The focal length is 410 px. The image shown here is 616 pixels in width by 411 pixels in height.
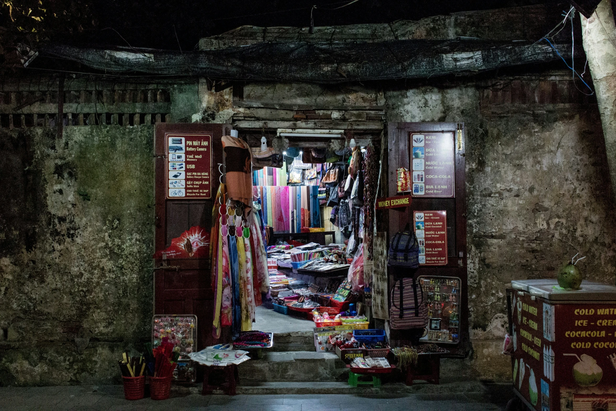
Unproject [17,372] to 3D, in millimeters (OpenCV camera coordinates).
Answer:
(-3702, 2122, 5266)

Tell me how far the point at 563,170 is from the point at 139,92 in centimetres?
584

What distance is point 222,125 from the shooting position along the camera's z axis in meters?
5.43

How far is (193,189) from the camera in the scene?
5387 millimetres

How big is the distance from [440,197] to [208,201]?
307 cm

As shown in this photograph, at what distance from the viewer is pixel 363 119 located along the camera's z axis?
5688mm

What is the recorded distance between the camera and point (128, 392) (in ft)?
15.8

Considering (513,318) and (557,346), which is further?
(513,318)

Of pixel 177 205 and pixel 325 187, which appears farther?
pixel 325 187

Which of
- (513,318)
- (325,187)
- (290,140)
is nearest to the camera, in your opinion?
(513,318)

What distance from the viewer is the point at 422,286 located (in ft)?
18.0

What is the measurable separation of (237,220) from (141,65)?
235 centimetres

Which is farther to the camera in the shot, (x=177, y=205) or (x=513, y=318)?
(x=177, y=205)

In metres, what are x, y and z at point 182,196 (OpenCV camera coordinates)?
(-1.63, -0.12, 5.36)

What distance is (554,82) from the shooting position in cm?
562

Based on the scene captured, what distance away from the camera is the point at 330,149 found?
22.7ft

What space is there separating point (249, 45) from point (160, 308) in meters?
3.60

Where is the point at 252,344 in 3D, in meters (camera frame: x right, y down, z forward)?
(-0.76, 1.88, 5.59)

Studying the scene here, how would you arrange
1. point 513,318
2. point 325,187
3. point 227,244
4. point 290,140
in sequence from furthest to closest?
point 325,187 → point 290,140 → point 227,244 → point 513,318

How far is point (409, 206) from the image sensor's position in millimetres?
5504

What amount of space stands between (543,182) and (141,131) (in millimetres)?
5426

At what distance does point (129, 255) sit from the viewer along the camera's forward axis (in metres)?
5.44

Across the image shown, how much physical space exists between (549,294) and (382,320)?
3.07m
